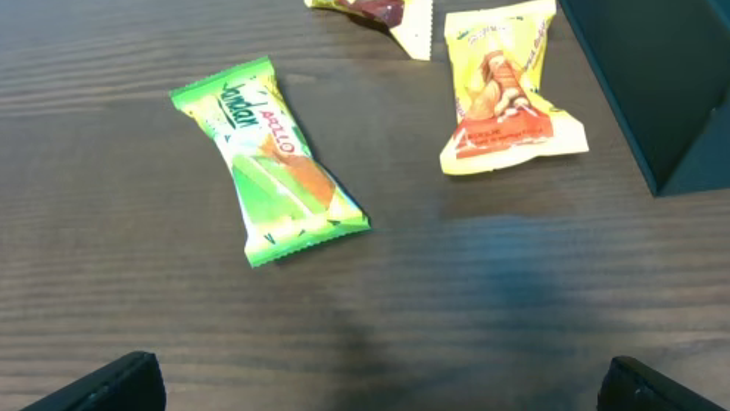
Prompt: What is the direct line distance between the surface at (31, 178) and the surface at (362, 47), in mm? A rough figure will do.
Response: 213

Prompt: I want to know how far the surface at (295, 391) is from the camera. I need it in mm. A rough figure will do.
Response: 194

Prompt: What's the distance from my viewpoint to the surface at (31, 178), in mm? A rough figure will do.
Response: 283

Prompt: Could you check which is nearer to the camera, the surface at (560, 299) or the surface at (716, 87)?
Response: surface at (716, 87)

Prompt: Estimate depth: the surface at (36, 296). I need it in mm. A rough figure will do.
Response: 236

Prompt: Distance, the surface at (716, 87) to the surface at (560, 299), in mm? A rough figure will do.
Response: 99

